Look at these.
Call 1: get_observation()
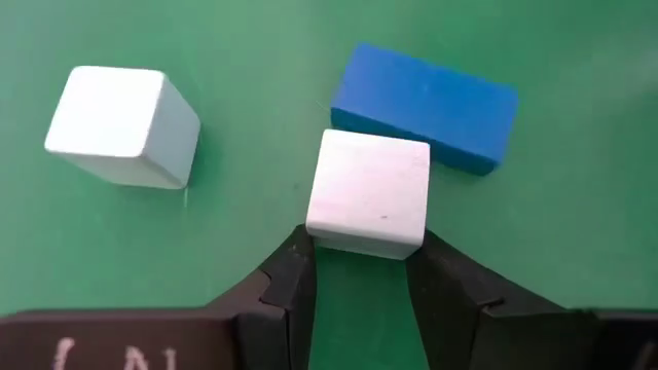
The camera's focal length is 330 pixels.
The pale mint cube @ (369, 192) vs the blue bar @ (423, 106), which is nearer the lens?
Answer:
pale mint cube
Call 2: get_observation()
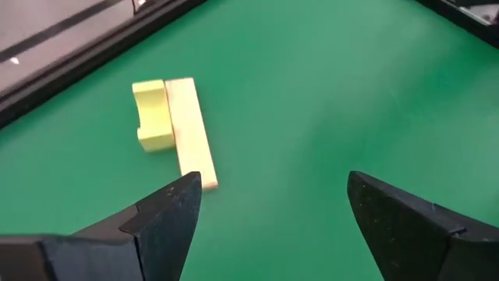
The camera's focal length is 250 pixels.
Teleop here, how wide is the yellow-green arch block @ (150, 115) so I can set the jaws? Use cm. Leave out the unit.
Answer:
2.9
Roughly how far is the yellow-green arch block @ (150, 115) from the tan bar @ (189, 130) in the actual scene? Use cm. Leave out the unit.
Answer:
4.0
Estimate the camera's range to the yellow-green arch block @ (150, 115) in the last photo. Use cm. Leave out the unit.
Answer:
24.2
